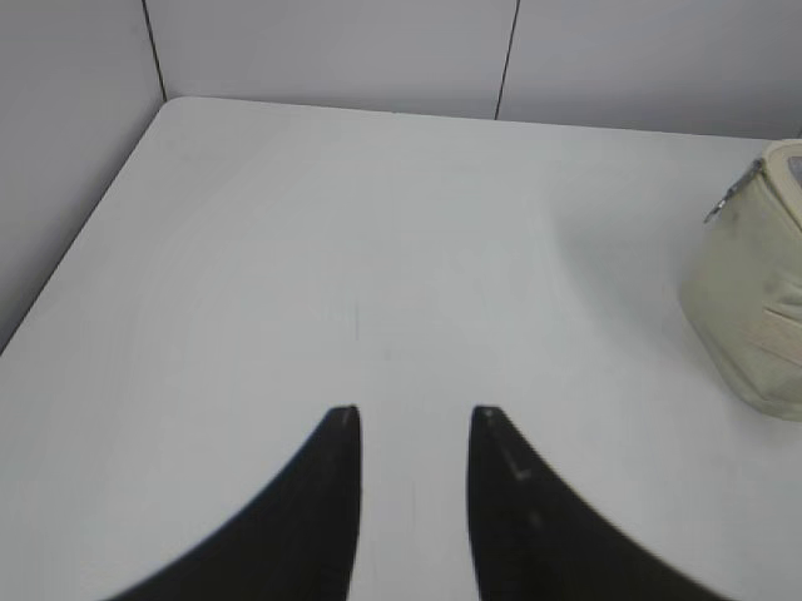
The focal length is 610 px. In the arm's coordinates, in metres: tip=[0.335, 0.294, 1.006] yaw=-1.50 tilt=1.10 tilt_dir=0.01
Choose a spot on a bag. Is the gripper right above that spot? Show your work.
Bag: at (752, 312)
Spot straight below the gripper: below the picture
Offset right in the picture ≈ 0.247 m
Offset up in the picture ≈ 0.204 m
Picture right, in the arm's axes = (cos(yaw), sin(yaw)) = (cos(-1.50), sin(-1.50)) = (0.071, -0.997)
Picture up, in the arm's axes = (-sin(yaw), cos(yaw)) = (0.997, 0.071)
Move = offset right × picture right + offset up × picture up = 0.247 × (0.071, -0.997) + 0.204 × (0.997, 0.071) = (0.221, -0.232) m
Goal = tip + move = (0.335, 0.294) + (0.221, -0.232) = (0.556, 0.062) m
Distance to move = √(0.221² + (-0.232)²) = 0.320 m
Lined up (within 0.02 m)? 0.320 ≥ 0.02, so no
